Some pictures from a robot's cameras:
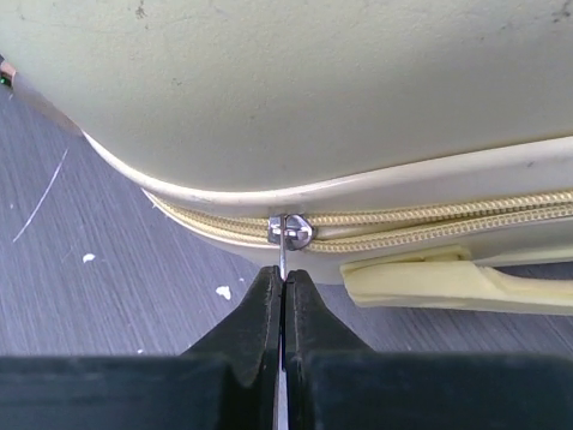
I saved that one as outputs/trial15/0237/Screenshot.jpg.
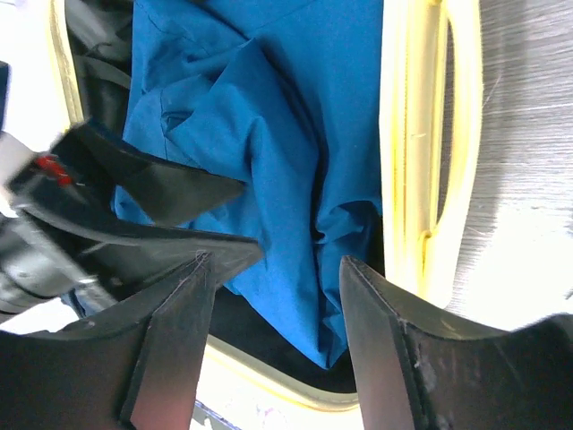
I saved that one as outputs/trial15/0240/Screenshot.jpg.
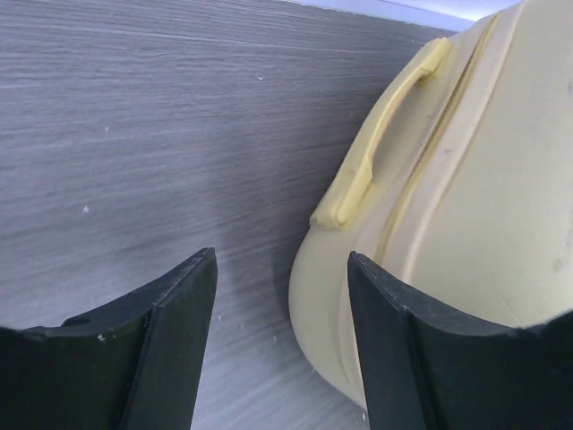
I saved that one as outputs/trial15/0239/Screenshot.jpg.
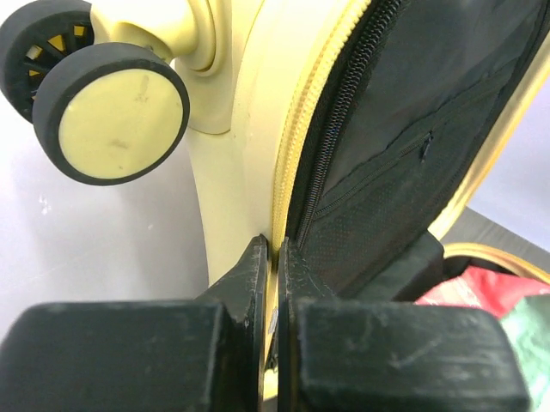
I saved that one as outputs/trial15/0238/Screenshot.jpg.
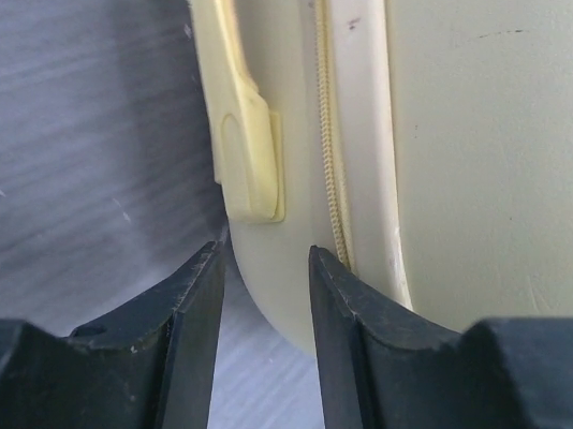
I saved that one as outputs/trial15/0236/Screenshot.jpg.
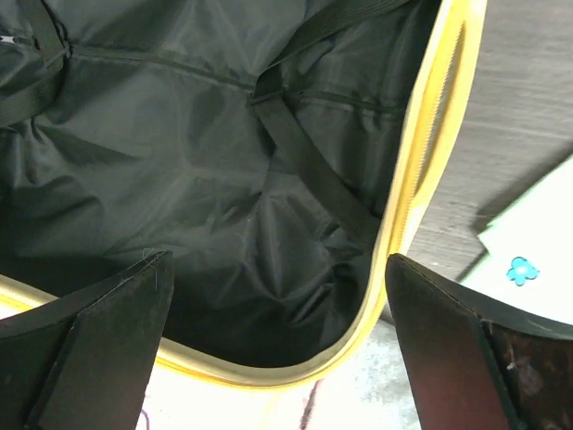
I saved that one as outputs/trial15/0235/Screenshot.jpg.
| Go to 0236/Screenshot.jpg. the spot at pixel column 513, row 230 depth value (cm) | 11.7 |
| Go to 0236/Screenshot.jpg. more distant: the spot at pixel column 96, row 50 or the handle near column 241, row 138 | spot at pixel column 96, row 50 |
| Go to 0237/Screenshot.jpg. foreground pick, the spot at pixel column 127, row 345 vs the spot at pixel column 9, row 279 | spot at pixel column 127, row 345 |
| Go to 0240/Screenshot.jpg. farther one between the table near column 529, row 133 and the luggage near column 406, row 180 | table |
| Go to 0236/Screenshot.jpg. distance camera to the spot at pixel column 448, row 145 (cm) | 11.9 |
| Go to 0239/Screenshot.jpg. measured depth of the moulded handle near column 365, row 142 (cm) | 25.3 |
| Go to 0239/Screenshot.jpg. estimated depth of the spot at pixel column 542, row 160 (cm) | 18.5 |
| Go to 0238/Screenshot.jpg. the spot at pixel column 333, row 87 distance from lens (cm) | 12.2 |
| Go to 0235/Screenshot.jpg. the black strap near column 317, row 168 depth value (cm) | 27.1 |
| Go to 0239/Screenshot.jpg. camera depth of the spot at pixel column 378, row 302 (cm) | 10.0 |
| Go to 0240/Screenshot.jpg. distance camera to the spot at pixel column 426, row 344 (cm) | 6.0 |
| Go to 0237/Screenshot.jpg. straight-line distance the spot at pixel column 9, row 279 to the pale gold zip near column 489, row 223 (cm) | 32.8 |
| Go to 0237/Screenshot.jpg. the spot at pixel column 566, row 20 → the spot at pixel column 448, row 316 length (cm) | 17.6 |
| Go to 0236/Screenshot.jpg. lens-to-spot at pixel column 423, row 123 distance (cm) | 12.1 |
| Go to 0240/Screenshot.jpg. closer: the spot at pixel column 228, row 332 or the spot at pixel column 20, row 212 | spot at pixel column 20, row 212 |
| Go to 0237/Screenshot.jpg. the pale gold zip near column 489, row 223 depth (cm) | 13.6 |
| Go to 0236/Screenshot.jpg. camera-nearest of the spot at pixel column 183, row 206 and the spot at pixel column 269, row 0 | spot at pixel column 269, row 0 |
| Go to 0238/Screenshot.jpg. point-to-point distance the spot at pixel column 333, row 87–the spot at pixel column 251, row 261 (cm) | 6.9 |
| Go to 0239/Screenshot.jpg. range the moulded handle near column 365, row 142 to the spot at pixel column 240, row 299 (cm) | 15.3 |
